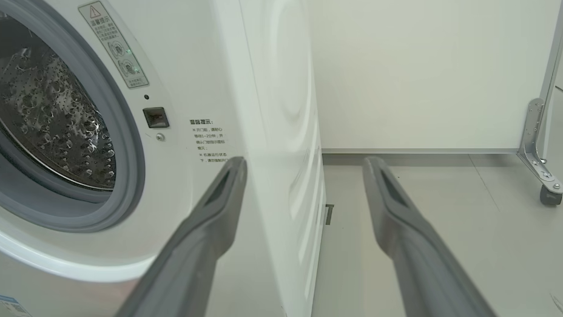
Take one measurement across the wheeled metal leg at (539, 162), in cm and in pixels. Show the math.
True span ≈ 25.6 cm
Opposite edges: (527, 112), (550, 204)
Span in the image = √((550 - 527)² + (204 - 112)²) = 95 px
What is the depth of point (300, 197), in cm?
49.6
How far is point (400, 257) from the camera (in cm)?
7.7
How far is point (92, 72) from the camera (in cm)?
28.2
